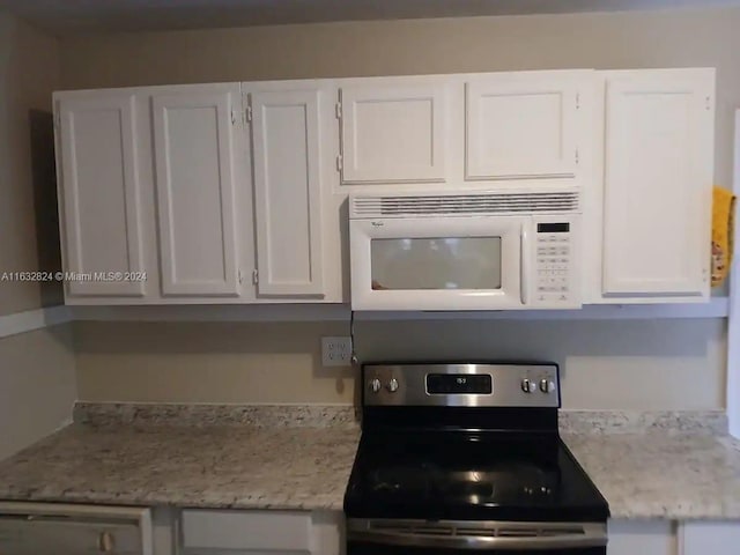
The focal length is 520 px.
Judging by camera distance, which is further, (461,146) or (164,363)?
(164,363)

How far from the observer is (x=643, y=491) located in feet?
4.90

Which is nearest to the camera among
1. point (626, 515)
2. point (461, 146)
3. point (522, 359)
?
point (626, 515)

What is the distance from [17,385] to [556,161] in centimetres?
199

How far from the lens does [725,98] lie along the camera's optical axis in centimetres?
188

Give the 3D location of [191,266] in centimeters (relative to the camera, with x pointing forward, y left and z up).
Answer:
(179, 61, 4)

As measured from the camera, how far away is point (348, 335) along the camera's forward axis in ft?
6.66

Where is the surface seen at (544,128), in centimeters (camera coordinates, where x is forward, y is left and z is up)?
(165, -55, 47)

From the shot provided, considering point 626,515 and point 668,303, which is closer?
point 626,515

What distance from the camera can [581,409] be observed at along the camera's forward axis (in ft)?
6.48

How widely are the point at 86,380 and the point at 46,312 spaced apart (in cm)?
35

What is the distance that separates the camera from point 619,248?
1.67m

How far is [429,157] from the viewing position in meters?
1.69

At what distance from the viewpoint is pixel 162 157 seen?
1.76m

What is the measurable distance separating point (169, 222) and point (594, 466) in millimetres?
1609

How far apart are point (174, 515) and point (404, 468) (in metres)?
0.71

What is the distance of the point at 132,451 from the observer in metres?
1.85

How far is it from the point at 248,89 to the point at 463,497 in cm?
144

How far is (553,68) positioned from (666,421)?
4.48ft

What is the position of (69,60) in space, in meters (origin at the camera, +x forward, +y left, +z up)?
(2.05, 1.18, 0.85)

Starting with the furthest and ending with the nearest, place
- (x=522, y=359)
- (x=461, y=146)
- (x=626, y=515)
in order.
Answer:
1. (x=522, y=359)
2. (x=461, y=146)
3. (x=626, y=515)

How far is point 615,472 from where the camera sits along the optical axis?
1.62m
